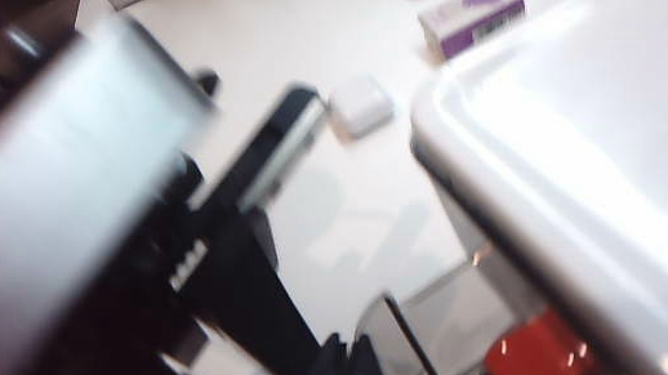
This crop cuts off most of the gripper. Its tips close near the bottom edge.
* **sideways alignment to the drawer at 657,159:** Right: 55 millimeters.
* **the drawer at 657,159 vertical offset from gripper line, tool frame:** Up: 20 millimeters.
